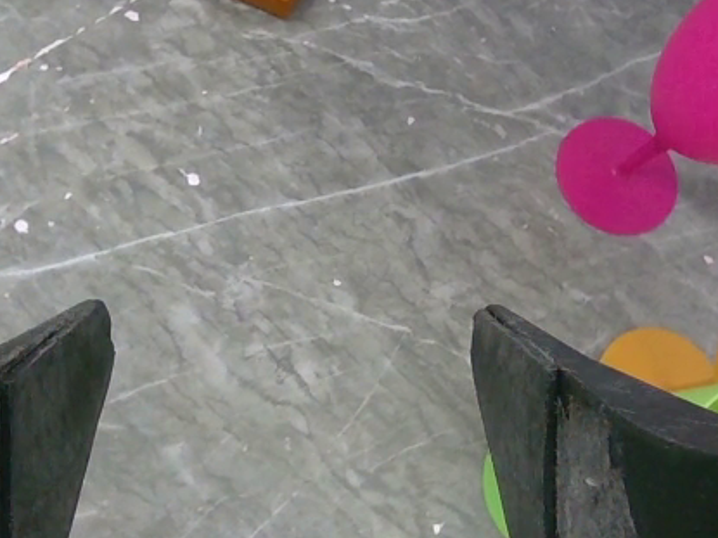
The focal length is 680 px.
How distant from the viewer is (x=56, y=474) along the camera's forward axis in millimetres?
114

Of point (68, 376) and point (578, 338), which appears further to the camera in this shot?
point (578, 338)

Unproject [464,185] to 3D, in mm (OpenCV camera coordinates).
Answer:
(60, -48, 395)

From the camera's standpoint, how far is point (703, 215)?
413 millimetres

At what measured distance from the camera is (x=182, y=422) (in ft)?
1.117

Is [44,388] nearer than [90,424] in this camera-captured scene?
Yes

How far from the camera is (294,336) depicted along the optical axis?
0.359 meters

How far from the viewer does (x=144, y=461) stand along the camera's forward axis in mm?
334

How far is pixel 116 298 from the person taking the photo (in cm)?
35.0

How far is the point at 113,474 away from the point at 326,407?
0.110 m

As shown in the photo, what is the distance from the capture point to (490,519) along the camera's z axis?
0.352 meters

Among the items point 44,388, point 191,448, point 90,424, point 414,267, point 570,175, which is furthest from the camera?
point 570,175

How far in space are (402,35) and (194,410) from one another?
25.2 centimetres

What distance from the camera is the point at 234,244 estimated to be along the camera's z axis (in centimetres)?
36.7

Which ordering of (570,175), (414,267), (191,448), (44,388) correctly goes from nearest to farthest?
1. (44,388)
2. (191,448)
3. (414,267)
4. (570,175)

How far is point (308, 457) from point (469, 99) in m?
0.226

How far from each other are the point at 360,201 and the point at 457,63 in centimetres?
11.1

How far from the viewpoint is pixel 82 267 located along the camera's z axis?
0.351 metres

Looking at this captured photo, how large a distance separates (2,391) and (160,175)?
0.292m

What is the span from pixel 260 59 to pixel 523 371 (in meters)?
0.322

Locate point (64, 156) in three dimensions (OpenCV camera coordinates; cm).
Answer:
(-16.3, -6.2, 36.4)

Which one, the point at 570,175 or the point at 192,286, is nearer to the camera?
the point at 192,286

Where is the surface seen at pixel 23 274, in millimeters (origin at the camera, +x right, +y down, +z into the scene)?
(-176, 3, 346)
